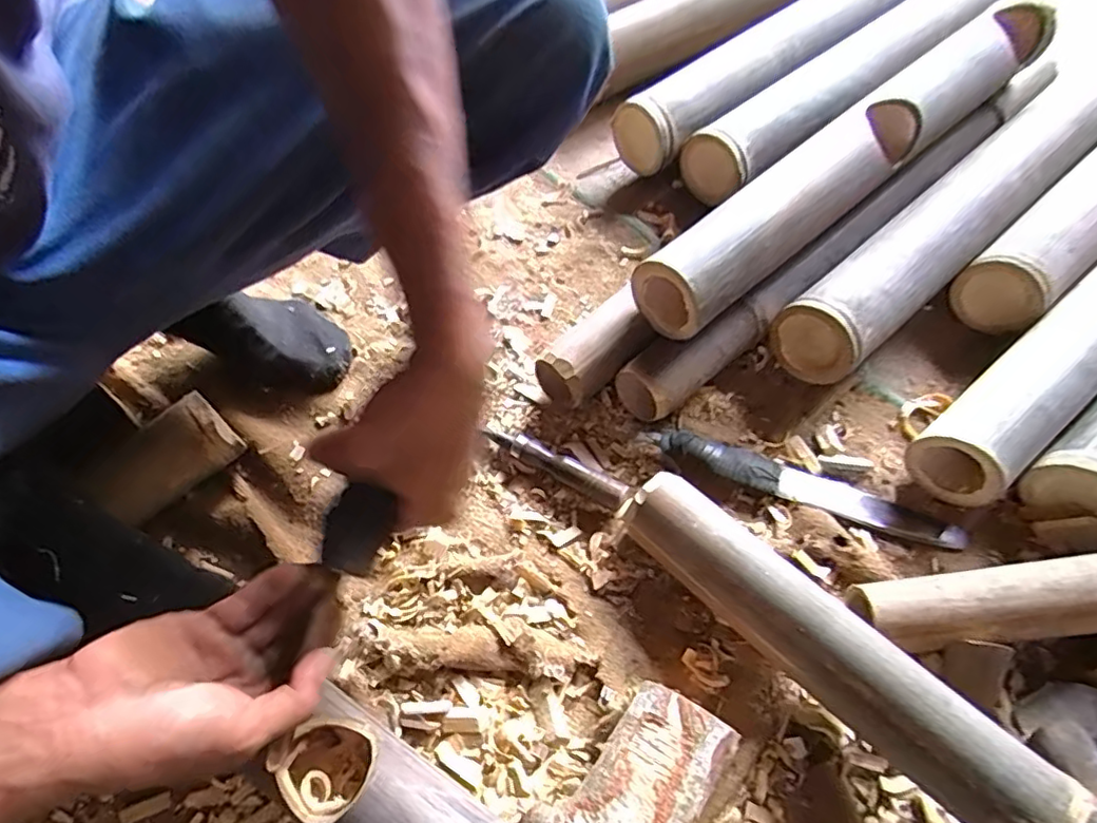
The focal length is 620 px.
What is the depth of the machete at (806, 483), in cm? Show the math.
Endpoints: (651, 436), (967, 547)
Real span ≈ 29.1 cm
Apparent span = √((967 − 651)² + (547 − 436)²) = 335 px
Depth = focal length × real span ÷ apparent span = 620 × 29.1 ÷ 335 = 53.9 cm
